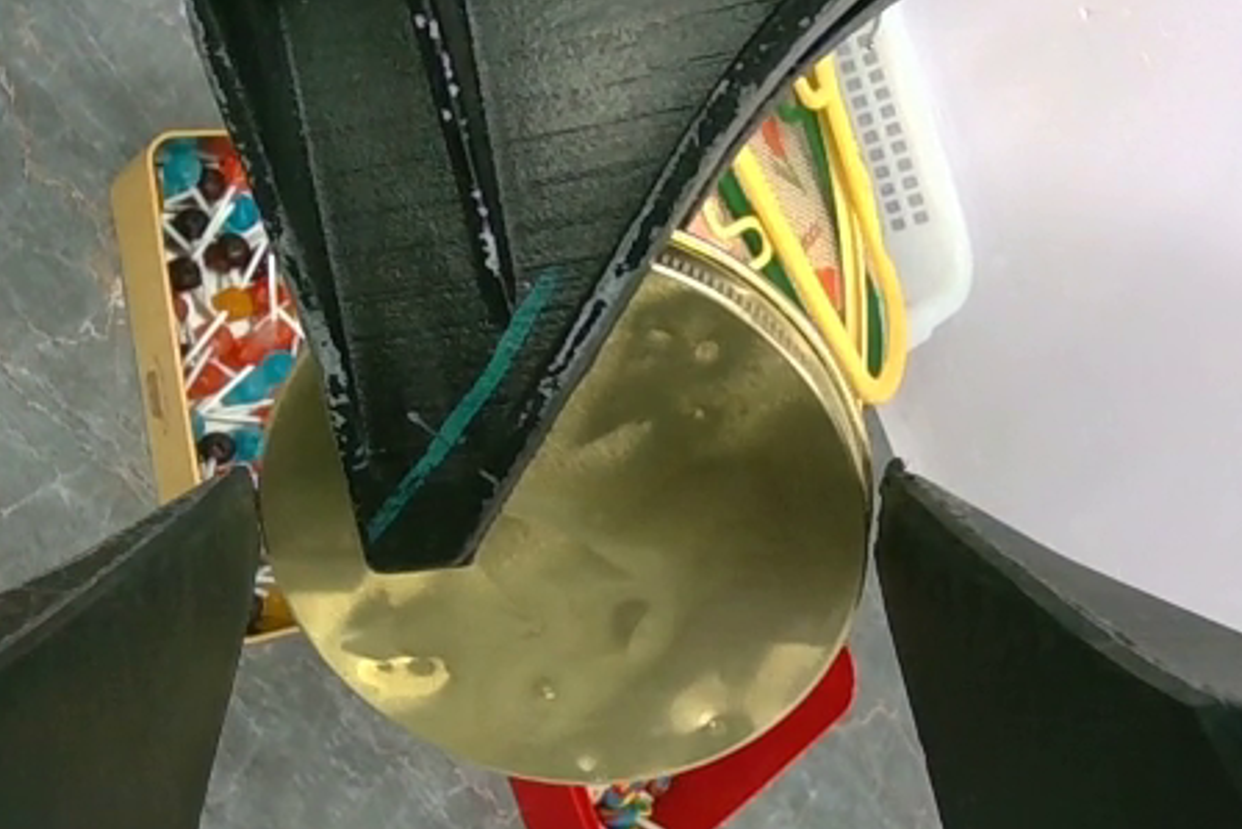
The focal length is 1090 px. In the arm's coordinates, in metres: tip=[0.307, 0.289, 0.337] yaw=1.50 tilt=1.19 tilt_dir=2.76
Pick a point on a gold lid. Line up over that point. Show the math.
Gold lid: at (655, 600)
Spot straight below the gripper: (566, 497)
Error right in the image ~ 0.008 m
Error up in the image ~ -0.013 m
Image right, in the arm's axes = (cos(yaw), sin(yaw)) = (cos(1.50), sin(1.50)) = (0.071, 0.997)
Image up, in the arm's axes = (-sin(yaw), cos(yaw)) = (-0.997, 0.071)
Move = error right * image right + error up * image up = 0.008 * (0.071, 0.997) + (-0.013) * (-0.997, 0.071) = (0.014, 0.007) m
Goal = tip + move = (0.307, 0.289) + (0.014, 0.007) = (0.321, 0.296) m
Distance to move = sqrt(0.014**2 + 0.007**2) = 0.016 m
Lined up before moving (within 0.02 m)? 0.016 < 0.02, so yes
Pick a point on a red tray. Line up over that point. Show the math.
Red tray: at (705, 799)
Spot straight below the gripper: (566, 497)
Error right in the image ~ 0.297 m
Error up in the image ~ -0.114 m
Image right, in the arm's axes = (cos(yaw), sin(yaw)) = (cos(1.50), sin(1.50)) = (0.071, 0.997)
Image up, in the arm's axes = (-sin(yaw), cos(yaw)) = (-0.997, 0.071)
Move = error right * image right + error up * image up = 0.297 * (0.071, 0.997) + (-0.114) * (-0.997, 0.071) = (0.135, 0.288) m
Goal = tip + move = (0.307, 0.289) + (0.135, 0.288) = (0.442, 0.577) m
Distance to move = sqrt(0.135**2 + 0.288**2) = 0.318 m
Lined up before moving (within 0.02 m)? 0.318 >= 0.02, so no
